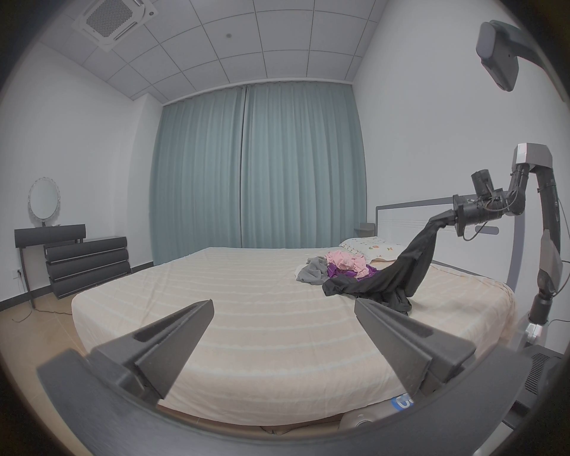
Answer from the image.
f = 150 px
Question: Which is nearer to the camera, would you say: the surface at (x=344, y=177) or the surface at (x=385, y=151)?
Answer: Closer: the surface at (x=385, y=151)

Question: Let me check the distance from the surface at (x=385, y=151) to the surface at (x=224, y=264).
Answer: Straight line: 1.90 m.

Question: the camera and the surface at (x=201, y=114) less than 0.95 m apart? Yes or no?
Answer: no

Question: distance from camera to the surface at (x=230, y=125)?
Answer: I'd estimate 1.91 m.

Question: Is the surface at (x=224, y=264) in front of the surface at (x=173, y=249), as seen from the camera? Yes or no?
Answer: yes

